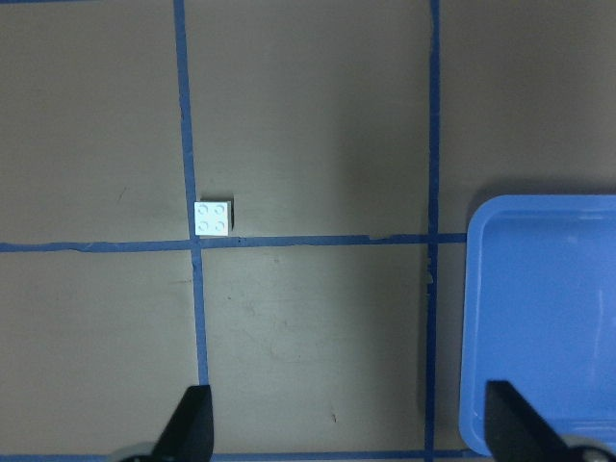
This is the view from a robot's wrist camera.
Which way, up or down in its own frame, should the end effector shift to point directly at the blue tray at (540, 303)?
down
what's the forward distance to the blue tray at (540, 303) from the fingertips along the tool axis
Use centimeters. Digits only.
23.2
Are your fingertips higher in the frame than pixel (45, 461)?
yes
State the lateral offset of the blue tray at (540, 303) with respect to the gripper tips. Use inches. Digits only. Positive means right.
7.4
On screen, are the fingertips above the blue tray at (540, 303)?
no
